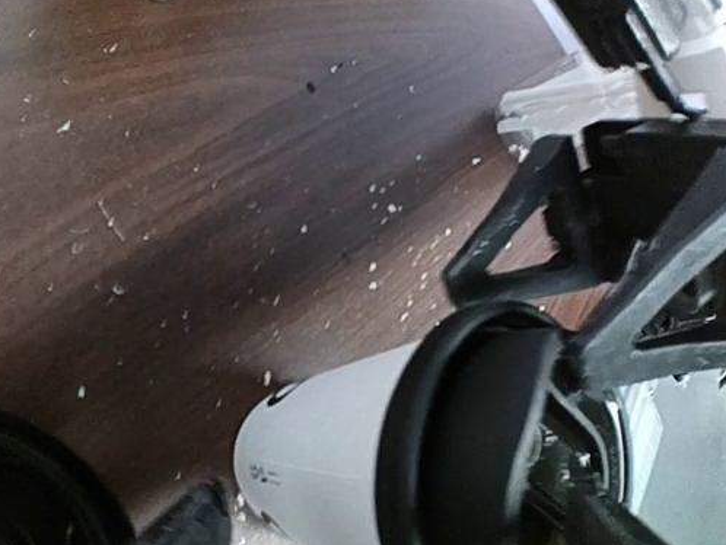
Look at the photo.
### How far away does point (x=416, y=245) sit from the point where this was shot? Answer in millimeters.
272 millimeters.

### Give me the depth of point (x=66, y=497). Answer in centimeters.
9.9 centimeters.

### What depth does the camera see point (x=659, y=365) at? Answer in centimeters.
10.6 centimeters.

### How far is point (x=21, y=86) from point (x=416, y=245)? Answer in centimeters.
21.3 centimeters.

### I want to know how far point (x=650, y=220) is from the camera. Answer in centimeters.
15.8 centimeters.

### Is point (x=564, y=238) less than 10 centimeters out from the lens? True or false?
False.

